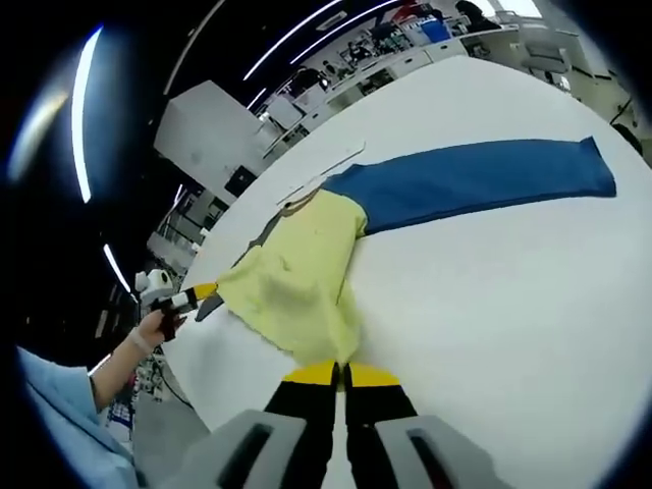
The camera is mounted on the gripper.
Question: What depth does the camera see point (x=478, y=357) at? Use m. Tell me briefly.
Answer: The camera sees point (x=478, y=357) at a depth of 0.11m.

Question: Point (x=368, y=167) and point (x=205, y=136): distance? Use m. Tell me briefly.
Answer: Point (x=368, y=167) and point (x=205, y=136) sit about 3.03m from each other.

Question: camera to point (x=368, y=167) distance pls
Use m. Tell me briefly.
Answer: Judging by eye, point (x=368, y=167) is 0.33m from the camera.

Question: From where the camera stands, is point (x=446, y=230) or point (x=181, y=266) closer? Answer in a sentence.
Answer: Looking at point (x=446, y=230) and point (x=181, y=266), what sits nearer the lens is point (x=446, y=230).

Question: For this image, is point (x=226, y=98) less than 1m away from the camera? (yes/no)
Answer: No.

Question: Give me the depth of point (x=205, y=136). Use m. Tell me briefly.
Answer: The distance from the camera to point (x=205, y=136) is 2.16m.

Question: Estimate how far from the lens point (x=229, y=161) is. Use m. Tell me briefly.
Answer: Measured from the camera, point (x=229, y=161) is 2.48m away.

